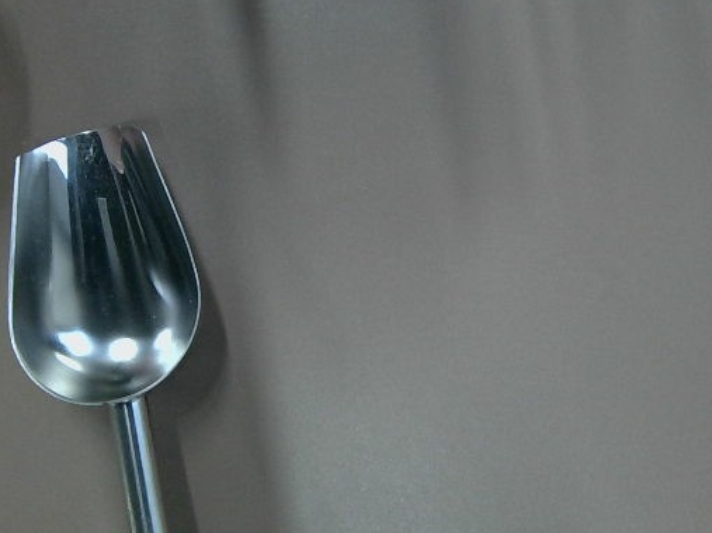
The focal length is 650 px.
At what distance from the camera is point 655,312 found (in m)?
0.361

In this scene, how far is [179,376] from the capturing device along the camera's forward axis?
0.368 meters

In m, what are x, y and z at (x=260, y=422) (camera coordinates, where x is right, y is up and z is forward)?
(-0.054, -0.088, 0.367)

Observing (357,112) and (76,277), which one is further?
(357,112)

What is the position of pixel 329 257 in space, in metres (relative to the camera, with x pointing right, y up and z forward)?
(-0.015, 0.005, 0.362)

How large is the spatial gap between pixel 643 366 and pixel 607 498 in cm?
7.7

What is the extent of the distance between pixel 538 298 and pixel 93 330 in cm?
23.6

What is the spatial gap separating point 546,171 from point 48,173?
0.266 metres

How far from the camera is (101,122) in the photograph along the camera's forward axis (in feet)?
1.176

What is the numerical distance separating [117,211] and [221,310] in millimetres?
77

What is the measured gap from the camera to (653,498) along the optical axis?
14.43 inches

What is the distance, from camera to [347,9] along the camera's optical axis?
1.161ft

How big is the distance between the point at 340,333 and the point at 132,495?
0.435 feet

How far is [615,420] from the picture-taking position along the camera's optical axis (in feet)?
1.196

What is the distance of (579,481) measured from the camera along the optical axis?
0.367 meters

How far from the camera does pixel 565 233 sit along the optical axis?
1.178 ft

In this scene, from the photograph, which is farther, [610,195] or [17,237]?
[610,195]

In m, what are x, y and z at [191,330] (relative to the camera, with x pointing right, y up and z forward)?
(-0.081, -0.032, 0.323)

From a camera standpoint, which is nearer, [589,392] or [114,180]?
[114,180]

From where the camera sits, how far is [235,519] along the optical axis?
37.0 cm

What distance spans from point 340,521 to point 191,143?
0.747 feet
